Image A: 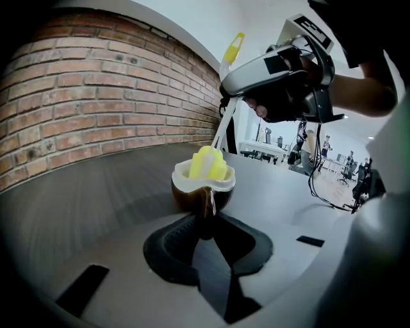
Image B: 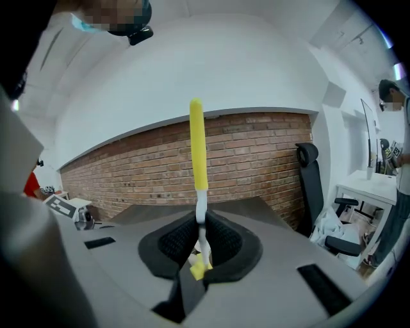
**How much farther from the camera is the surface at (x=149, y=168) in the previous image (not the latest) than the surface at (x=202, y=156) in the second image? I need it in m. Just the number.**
0.171

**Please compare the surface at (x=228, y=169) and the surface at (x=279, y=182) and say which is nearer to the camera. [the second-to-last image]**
surface at (x=228, y=169)

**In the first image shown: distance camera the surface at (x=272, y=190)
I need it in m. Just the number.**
0.214

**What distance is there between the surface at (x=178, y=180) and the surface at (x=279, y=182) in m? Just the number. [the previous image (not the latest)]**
0.300

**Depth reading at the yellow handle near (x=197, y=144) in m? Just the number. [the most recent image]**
0.089

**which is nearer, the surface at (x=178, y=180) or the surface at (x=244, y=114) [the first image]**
surface at (x=178, y=180)

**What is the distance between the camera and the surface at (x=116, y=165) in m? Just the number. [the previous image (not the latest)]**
0.249

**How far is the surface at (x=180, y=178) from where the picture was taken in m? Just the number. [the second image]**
0.765

